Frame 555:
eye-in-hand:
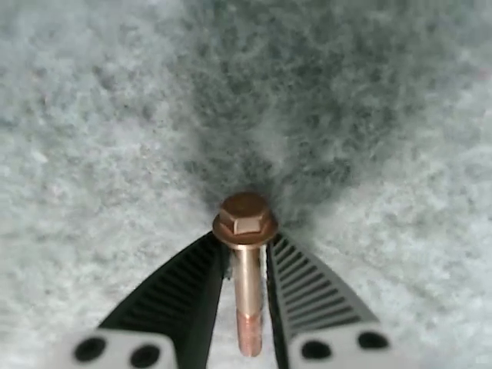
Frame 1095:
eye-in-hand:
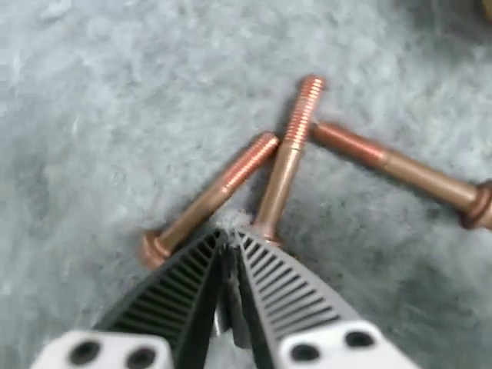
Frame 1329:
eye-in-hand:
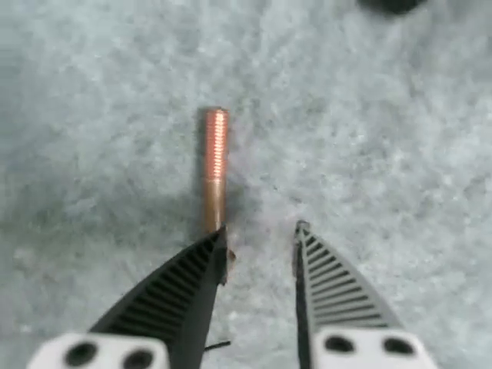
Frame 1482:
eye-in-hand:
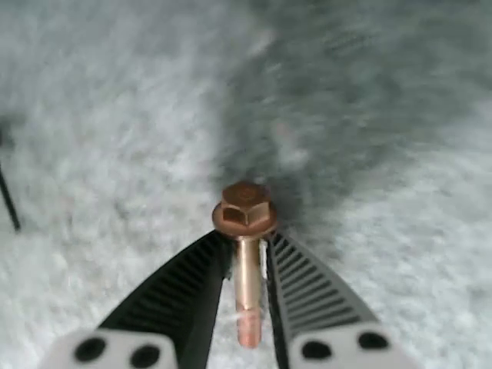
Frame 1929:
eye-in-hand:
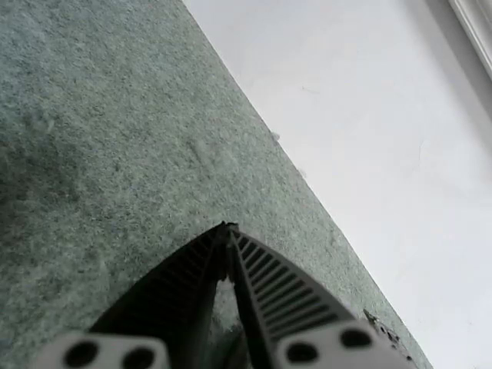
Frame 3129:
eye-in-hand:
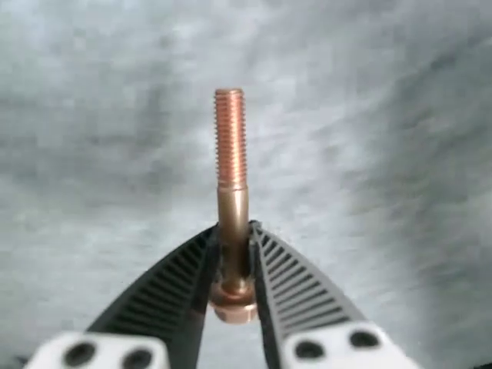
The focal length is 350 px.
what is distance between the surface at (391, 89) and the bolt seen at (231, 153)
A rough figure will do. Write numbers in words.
eight centimetres
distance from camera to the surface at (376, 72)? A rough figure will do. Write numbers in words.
fifteen centimetres
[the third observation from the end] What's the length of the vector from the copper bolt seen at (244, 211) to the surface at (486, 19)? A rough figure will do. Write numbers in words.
eight centimetres
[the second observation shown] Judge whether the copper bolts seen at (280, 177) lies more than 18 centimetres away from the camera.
no
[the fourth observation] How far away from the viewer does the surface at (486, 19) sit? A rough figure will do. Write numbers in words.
nine centimetres
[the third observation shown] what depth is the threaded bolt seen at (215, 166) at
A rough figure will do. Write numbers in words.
fourteen centimetres
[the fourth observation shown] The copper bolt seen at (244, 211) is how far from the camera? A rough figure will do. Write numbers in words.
eleven centimetres
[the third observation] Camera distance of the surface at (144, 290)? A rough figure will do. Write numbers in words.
nine centimetres
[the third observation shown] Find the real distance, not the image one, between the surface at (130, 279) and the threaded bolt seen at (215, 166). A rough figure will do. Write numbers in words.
eight centimetres
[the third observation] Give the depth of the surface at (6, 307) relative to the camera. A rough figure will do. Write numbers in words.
twenty centimetres
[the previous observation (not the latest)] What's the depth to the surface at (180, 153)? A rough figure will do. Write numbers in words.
twenty-nine centimetres
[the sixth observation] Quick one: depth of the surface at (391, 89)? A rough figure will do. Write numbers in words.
fifteen centimetres
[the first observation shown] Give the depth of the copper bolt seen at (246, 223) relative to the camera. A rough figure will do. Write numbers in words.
eleven centimetres
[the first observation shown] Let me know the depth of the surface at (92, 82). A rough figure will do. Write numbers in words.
ten centimetres
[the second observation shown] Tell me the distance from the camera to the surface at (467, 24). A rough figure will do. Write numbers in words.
thirteen centimetres
